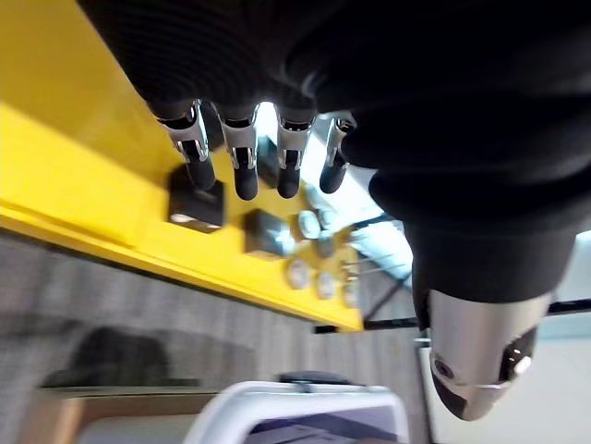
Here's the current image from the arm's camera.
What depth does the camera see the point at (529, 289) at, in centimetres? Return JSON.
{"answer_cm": 6.5}
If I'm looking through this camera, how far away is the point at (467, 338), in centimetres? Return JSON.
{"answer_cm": 9.9}
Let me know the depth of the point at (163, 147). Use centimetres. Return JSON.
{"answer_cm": 53.2}
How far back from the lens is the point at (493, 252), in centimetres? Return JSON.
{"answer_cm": 6.1}
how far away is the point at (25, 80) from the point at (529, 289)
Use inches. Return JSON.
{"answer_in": 23.0}
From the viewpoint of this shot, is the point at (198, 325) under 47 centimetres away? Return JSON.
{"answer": false}
